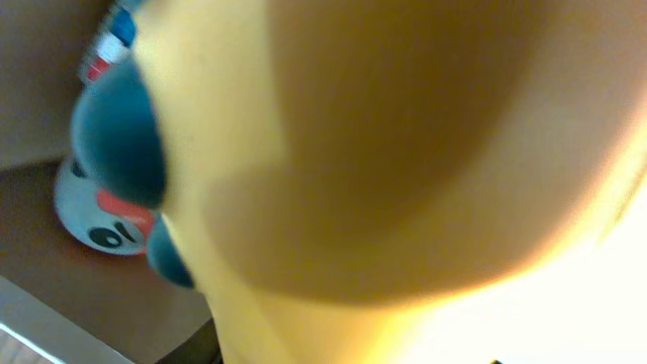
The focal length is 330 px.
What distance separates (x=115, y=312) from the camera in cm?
12.8

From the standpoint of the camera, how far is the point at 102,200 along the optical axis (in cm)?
13.1

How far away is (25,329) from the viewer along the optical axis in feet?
0.35

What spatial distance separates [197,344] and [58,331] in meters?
0.09

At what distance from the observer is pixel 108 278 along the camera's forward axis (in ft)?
0.47

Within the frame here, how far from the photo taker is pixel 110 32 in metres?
0.12

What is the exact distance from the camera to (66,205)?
0.438 feet

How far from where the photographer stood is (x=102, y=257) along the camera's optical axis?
0.496 ft

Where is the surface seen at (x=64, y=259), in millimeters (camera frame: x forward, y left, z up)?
(138, 112, -33)

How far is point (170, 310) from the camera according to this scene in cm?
14.5

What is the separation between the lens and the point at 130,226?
134 mm

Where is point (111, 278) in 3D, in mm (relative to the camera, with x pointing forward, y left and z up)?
(144, 95, -43)

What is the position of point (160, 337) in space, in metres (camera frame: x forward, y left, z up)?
(0.130, 0.067, -0.062)
